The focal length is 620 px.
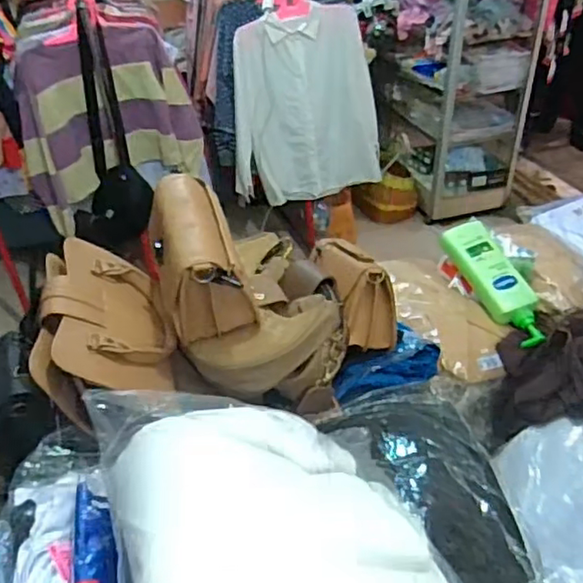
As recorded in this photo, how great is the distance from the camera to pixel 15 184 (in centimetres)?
214.6

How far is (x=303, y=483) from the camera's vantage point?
0.524 meters

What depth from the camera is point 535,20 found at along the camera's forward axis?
8.411 ft

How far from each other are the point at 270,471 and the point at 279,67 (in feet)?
6.324

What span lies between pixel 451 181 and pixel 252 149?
1.037 meters

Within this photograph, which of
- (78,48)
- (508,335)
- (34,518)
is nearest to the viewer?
(34,518)

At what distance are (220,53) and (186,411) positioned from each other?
76.06 inches

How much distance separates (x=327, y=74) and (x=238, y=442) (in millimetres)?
1932

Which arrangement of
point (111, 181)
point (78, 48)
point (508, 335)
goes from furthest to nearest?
point (111, 181) > point (78, 48) > point (508, 335)

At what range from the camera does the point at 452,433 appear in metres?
0.740

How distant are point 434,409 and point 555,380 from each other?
0.197m

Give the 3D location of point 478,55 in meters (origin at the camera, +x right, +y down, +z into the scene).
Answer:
(0.781, -0.988, 2.583)

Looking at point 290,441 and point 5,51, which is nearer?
point 290,441

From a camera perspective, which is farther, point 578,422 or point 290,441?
point 578,422

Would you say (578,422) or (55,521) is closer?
(55,521)

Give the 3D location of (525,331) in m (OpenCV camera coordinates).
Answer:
(0.347, 0.060, 0.912)

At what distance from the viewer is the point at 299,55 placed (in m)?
2.189

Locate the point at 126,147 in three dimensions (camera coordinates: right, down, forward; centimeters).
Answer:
(-57.8, -50.5, 215.9)

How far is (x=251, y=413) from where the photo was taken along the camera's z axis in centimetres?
56.9

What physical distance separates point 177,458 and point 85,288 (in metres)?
0.286

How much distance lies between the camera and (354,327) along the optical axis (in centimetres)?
80.3

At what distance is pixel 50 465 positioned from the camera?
2.062 ft

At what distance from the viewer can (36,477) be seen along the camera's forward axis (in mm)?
619
